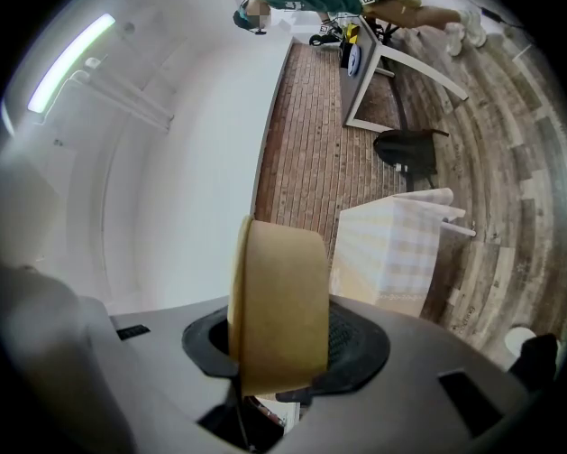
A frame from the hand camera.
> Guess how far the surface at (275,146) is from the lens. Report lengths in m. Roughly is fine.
1.17 m
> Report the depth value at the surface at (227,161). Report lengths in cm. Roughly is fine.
110 cm
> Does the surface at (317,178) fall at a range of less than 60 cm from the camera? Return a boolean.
False
